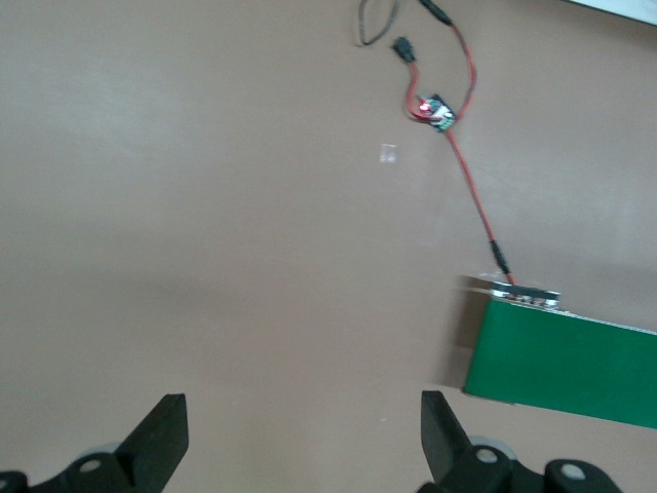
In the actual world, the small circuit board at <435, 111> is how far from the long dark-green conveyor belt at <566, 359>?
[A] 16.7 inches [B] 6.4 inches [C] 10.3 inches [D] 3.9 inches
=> A
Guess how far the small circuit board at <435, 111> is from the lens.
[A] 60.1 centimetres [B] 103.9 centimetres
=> A
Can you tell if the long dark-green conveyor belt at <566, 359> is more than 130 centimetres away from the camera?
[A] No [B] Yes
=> A
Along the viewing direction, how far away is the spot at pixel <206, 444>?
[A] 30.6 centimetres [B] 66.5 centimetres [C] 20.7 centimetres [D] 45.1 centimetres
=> B
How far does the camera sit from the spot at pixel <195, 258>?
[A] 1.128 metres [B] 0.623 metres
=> B
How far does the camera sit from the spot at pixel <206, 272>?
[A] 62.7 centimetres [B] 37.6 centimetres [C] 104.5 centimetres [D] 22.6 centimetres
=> A
